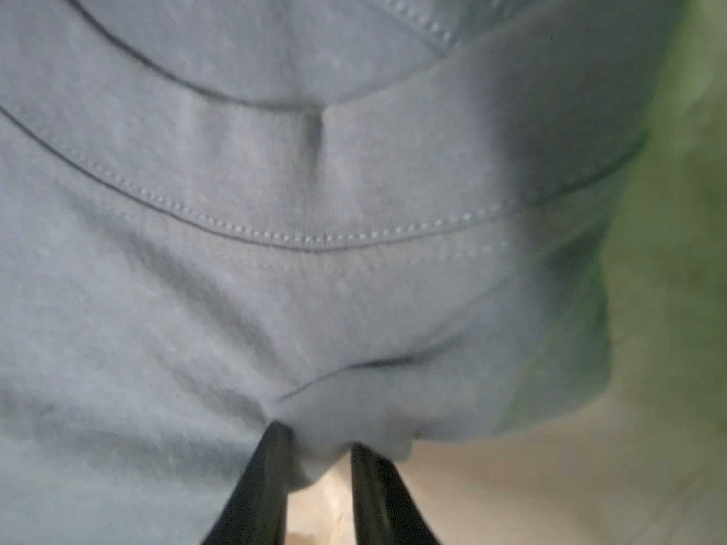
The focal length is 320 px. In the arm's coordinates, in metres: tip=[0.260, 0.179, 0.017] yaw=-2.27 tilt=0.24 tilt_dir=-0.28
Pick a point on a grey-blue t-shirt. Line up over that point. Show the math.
Grey-blue t-shirt: pixel (238, 200)
Spot straight below the gripper: (324, 440)
Offset right in the picture ~ -0.018 m
Offset up in the picture ~ 0.066 m
Picture right, in the arm's axes = (cos(yaw), sin(yaw)) = (cos(-2.27), sin(-2.27)) = (-0.644, -0.765)
Picture up, in the arm's axes = (-sin(yaw), cos(yaw)) = (0.765, -0.644)
Move = offset right * picture right + offset up * picture up = -0.018 * (-0.644, -0.765) + 0.066 * (0.765, -0.644) = (0.062, -0.029) m
New position = tip + move = (0.260, 0.179) + (0.062, -0.029) = (0.322, 0.150) m
Distance to move = sqrt(0.062**2 + (-0.029)**2) = 0.068 m
Already lined up (within 0.02 m)? 0.068 >= 0.02, so no
